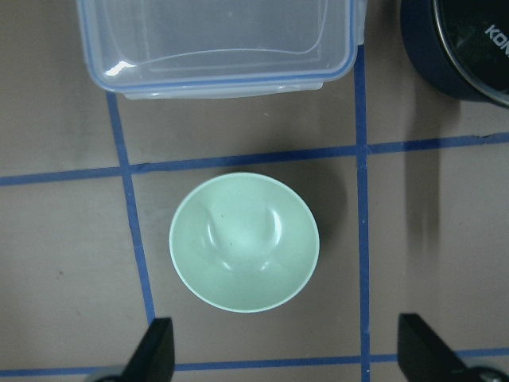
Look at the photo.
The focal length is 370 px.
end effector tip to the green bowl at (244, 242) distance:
222 millimeters
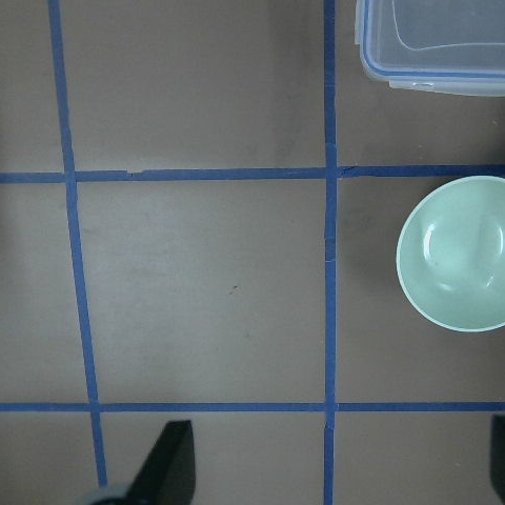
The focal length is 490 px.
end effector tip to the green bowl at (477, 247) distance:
339 millimeters
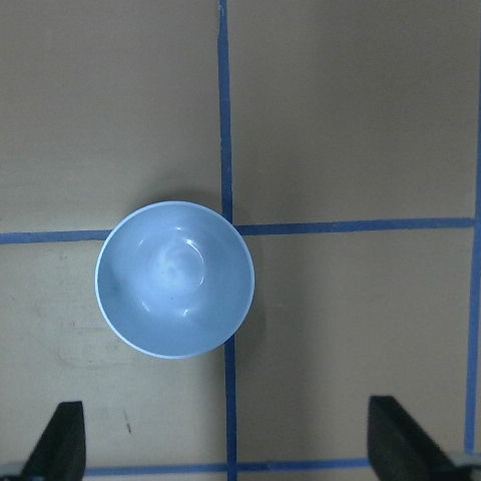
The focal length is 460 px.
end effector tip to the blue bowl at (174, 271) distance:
291 millimeters
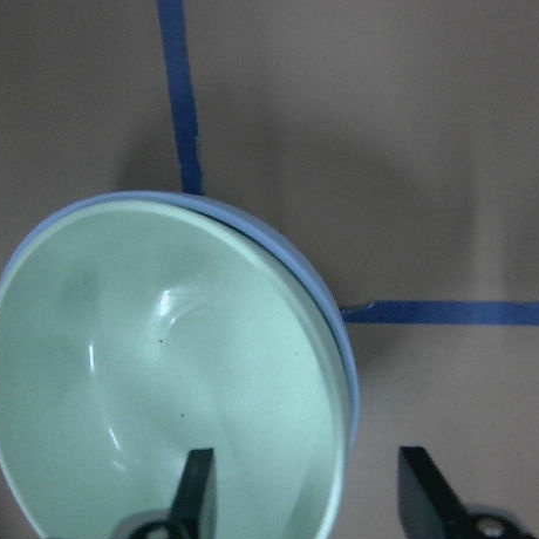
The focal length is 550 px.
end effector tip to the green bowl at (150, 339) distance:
92 millimeters
